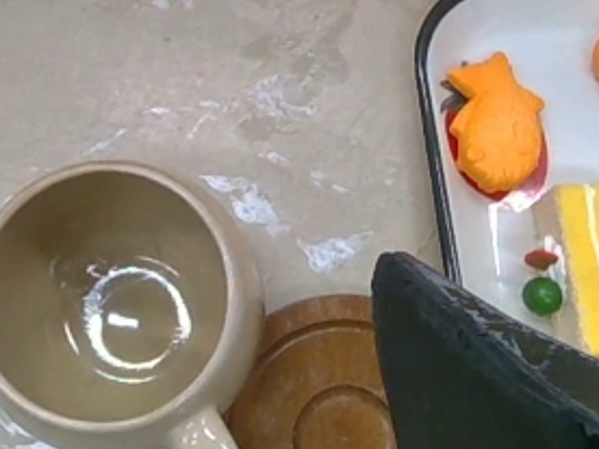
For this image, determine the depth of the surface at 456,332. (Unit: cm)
11.1 cm.
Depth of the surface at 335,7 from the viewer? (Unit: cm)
38.2 cm.
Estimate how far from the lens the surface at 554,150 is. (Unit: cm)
36.9 cm.
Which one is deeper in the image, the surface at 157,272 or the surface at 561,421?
The surface at 157,272.
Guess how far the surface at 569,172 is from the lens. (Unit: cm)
36.8 cm.
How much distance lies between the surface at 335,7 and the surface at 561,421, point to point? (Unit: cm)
32.0 cm.
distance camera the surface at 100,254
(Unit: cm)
33.1 cm.
